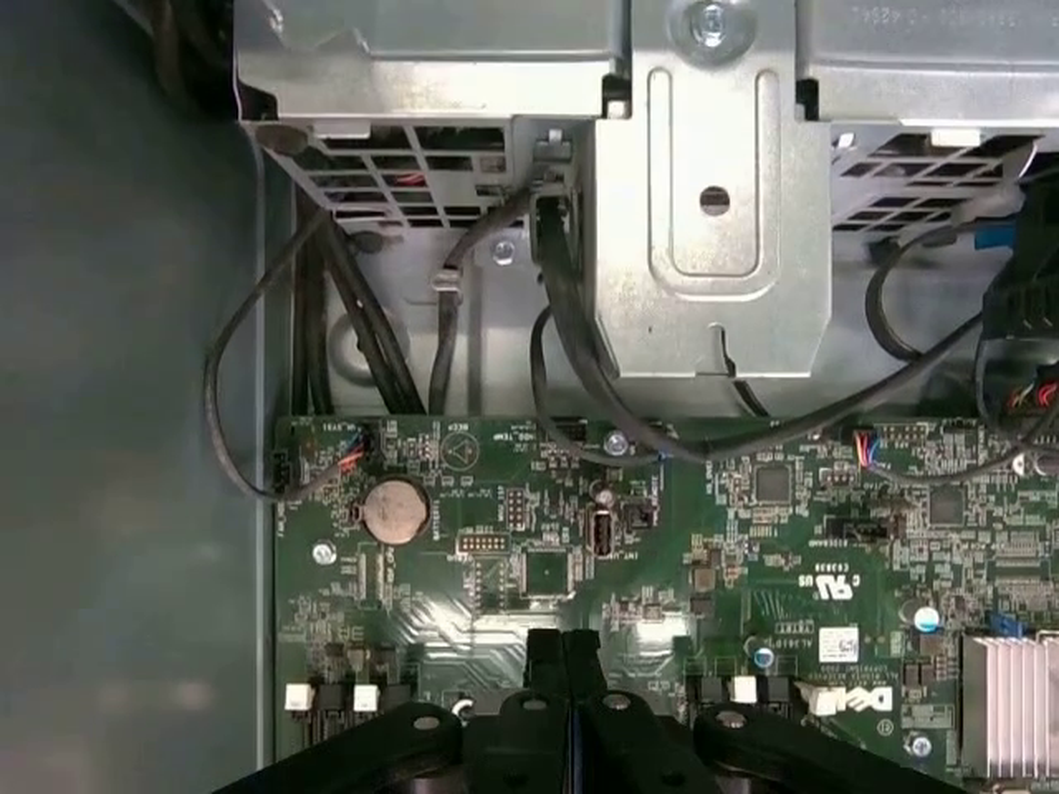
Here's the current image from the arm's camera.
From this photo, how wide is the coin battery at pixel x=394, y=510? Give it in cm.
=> 2.3 cm
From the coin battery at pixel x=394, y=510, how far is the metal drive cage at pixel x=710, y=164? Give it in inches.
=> 5.3 in
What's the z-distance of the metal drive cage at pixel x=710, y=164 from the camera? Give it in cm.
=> 13.2 cm
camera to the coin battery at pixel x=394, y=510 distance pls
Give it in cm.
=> 20.6 cm
